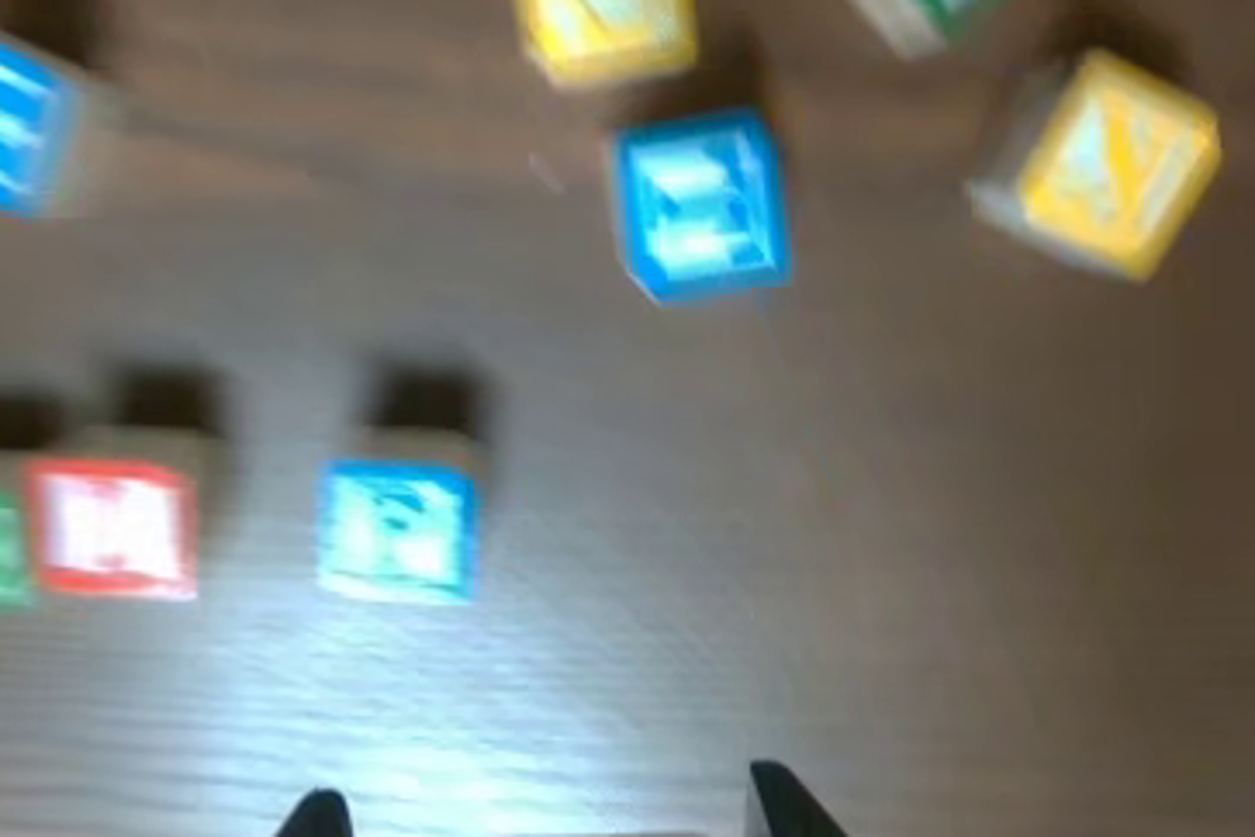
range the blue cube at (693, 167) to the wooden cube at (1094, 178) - 8.0 centimeters
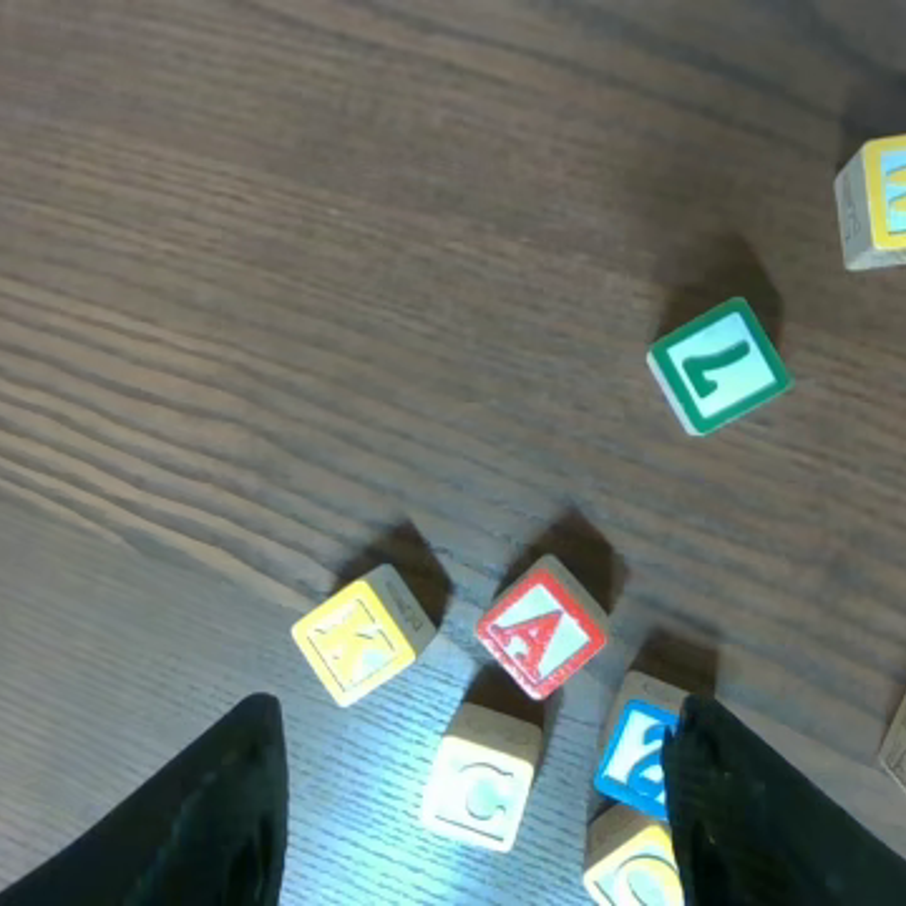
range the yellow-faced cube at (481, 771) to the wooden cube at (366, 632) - 5.4 centimeters
